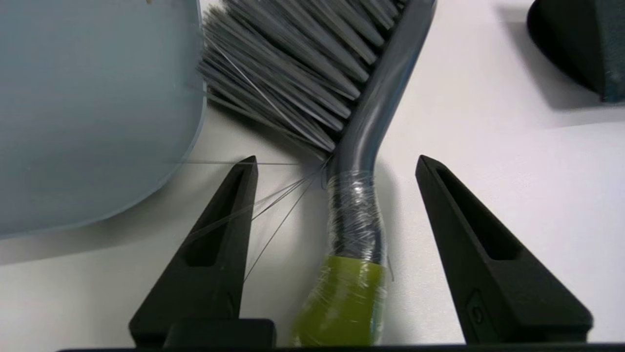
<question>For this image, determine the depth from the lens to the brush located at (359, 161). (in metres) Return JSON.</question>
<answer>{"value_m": 0.110}</answer>
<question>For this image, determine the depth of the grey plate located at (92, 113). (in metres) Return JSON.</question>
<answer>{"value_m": 0.125}</answer>
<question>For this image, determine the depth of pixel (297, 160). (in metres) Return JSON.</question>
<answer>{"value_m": 0.139}</answer>
